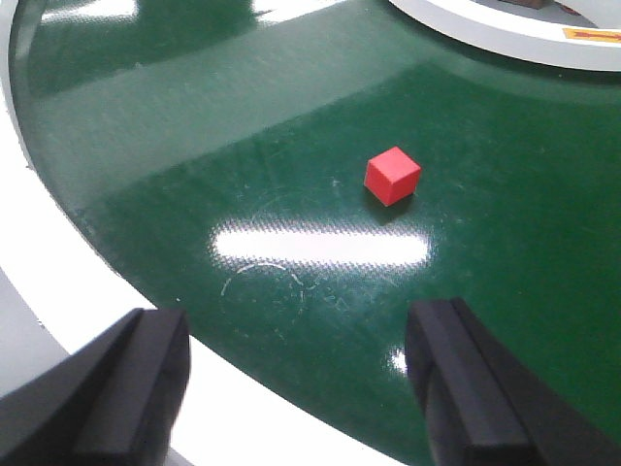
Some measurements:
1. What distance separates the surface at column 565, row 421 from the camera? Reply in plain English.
The estimated depth of the surface at column 565, row 421 from the camera is 7.4 cm.
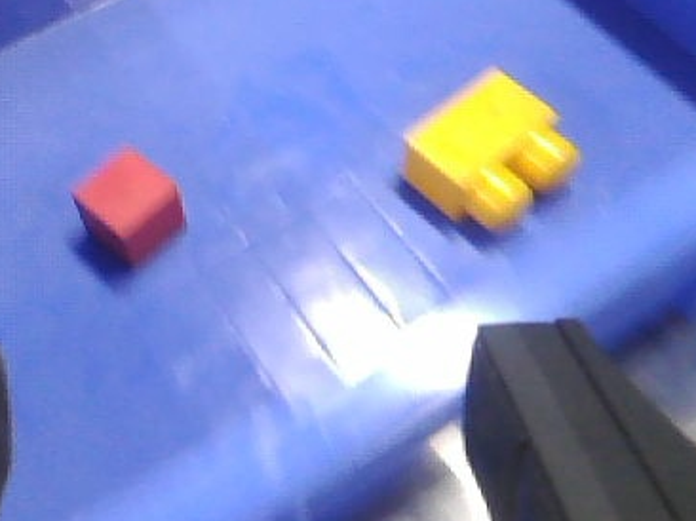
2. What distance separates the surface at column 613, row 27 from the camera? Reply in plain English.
The estimated depth of the surface at column 613, row 27 from the camera is 49.4 cm.
